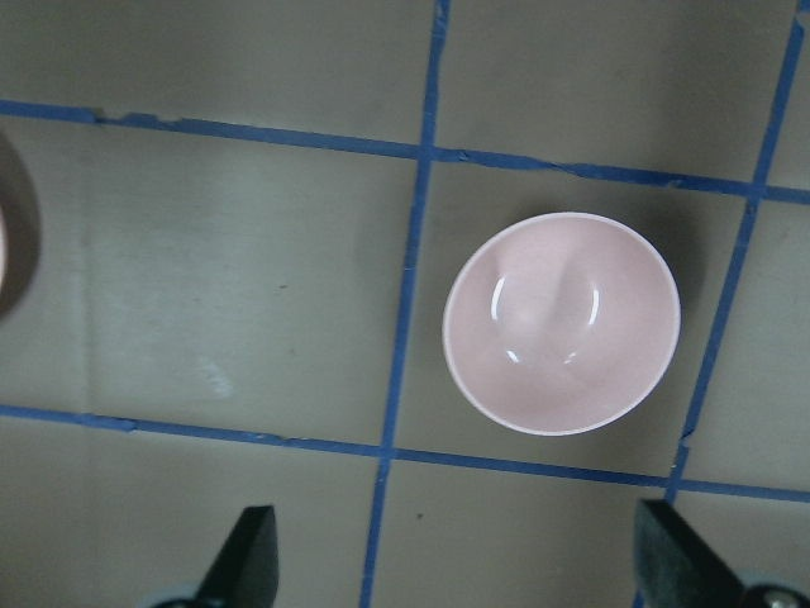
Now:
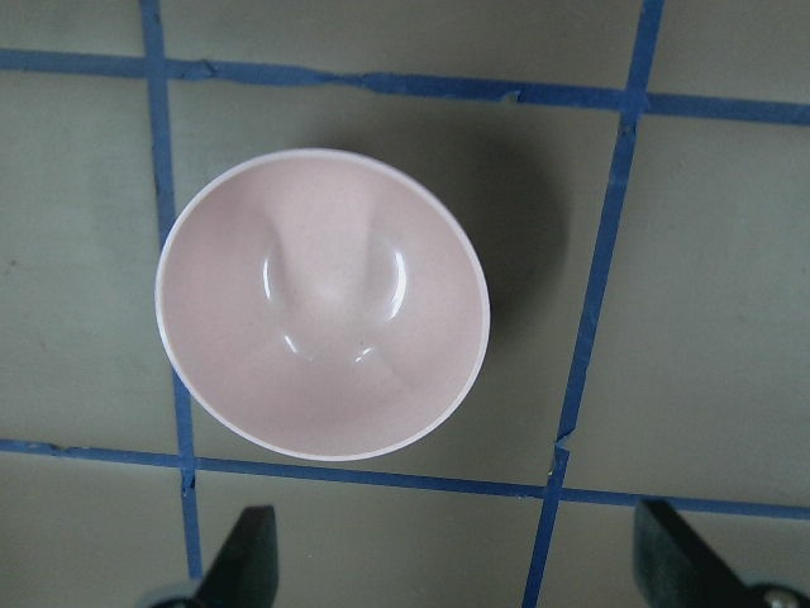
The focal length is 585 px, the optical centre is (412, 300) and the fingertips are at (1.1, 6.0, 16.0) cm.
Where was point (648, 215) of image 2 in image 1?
[761, 269]
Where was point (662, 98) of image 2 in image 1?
[776, 189]
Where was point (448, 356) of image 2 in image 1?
[626, 369]
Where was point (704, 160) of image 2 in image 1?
[802, 232]
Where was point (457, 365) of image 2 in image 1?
[634, 376]
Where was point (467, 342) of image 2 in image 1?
[647, 358]
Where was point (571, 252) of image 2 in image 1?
[704, 294]
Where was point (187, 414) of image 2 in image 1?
[394, 413]
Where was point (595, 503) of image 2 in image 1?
[705, 492]
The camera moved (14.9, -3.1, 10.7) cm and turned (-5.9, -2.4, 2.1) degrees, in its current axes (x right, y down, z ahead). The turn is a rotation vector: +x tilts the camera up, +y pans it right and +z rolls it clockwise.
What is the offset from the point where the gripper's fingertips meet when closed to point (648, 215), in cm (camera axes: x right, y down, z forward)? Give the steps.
In image 1: (761, 269)
Lens distortion: small
With the camera's turn undone = (761, 269) rotated by (5.9, 2.4, -2.1) degrees = (797, 193)
Disparity in x = 797 - 648 = 149 px
Pixels from centre = 797 - 412 = 385 px
Depth = (focal length × move right - pixels from centre × move ahead) / disparity = (585 × 14.9 - 385 × 10.7) / 149 = (8716.5 - 4119.5) / 149 = 4597 / 149 = 30.9 cm
Right of the camera = (x - centre x) × depth / focal length = (648 - 412) × 30.9 / 585 = 12.5 cm
Down from the camera = (y - centre y) × depth / focal length = (215 - 300) × 30.9 / 585 = -4.5 cm
Offset = (right, down, depth) - fingertips = (12.5, -4.5, 30.9) - (1.1, 6.0, 16.0) = (11.4, -10.5, 14.9) cm
Between the fingers? no
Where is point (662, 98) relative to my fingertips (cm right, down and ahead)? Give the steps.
In image 1: (776, 189)
Lens distortion: small
With the camera's turn undone = (776, 189) rotated by (5.9, 2.4, -2.1) degrees = (816, 106)
Disparity in x = 816 - 662 = 154 px
Pixels from centre = 816 - 412 = 404 px
Depth = (focal length × move right - pixels from centre × move ahead) / disparity = (585 × 14.9 - 404 × 10.7) / 154 = (8716.5 - 4322.8) / 154 = 4393.7 / 154 = 28.5 cm
Right of the camera = (x - centre x) × depth / focal length = (662 - 412) × 28.5 / 585 = 12.2 cm
Down from the camera = (y - centre y) × depth / focal length = (98 - 300) × 28.5 / 585 = -9.8 cm
Offset = (right, down, depth) - fingertips = (12.2, -9.8, 28.5) - (1.1, 6.0, 16.0) = (11.1, -15.8, 12.5) cm
Between the fingers? no
